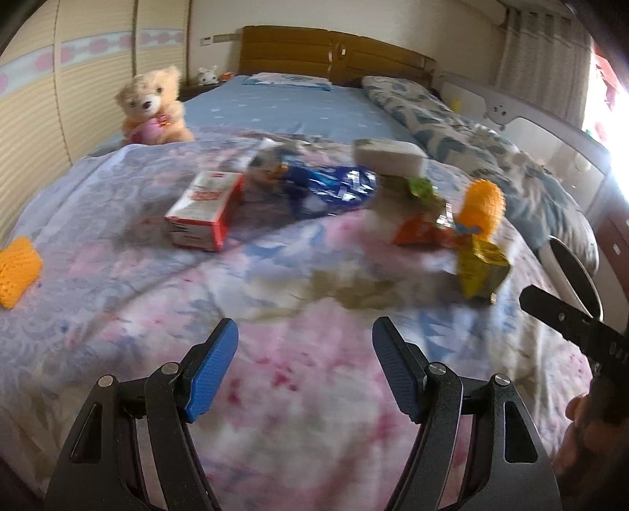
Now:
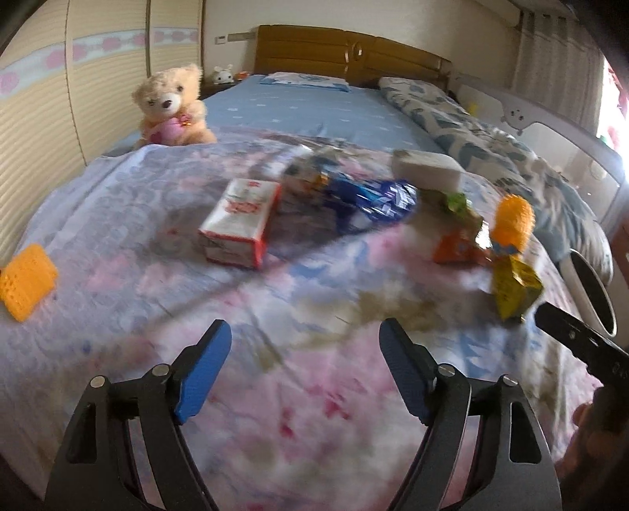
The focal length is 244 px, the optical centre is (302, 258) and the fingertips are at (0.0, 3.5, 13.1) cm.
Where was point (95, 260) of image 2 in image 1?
[76, 250]
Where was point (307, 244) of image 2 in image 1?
[266, 228]
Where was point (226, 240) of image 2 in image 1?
[188, 224]
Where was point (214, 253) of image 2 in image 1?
[179, 238]
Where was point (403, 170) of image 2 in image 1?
[363, 157]
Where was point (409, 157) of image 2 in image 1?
[369, 145]
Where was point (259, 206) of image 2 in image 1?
[220, 193]
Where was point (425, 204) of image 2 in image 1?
[388, 190]
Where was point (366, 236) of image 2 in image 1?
[323, 220]
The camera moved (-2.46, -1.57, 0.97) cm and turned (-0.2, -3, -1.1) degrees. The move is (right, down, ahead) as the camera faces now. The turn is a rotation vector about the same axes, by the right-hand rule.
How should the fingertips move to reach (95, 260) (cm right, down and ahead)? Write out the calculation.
In image 1: (76, 250)
Lens distortion: too large to triangulate
Depth ≈ 17.6 cm
Right of the camera ≈ -20.6 cm
Down from the camera ≈ 0.2 cm
From the fingertips = (right, down, depth) - fingertips = (-20.6, 0.2, 17.6) - (0.0, 3.5, 13.1) = (-20.6, -3.3, 4.5) cm
If I closed now, would that point be between the fingertips? no
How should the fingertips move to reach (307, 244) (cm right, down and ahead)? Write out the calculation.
In image 1: (266, 228)
Lens distortion: small
Without the rotation = (266, 228) rotated by (0.2, 3, 1.1) degrees = (280, 227)
Shift in x = 280 - 307 = -27 px
Pixels from centre = 280 - 302 = -22 px
Depth = (focal length * move right - pixels from centre * move ahead) / shift = (244 * (-2.46) - (-22) * 0.97) / (-27) = (-600.24 - (-21.34)) / (-27) = -578.9 / (-27) = 21.4 cm
Right of the camera = (x - centre x) * depth / focal length = (307 - 302) * 21.4 / 244 = 0.4 cm
Down from the camera = (y - centre y) * depth / focal length = (244 - 258) * 21.4 / 244 = -1.2 cm
From the fingertips = (right, down, depth) - fingertips = (0.4, -1.2, 21.4) - (0.0, 3.5, 13.1) = (0.4, -4.7, 8.3) cm
If I closed now, would that point be between the fingertips? no
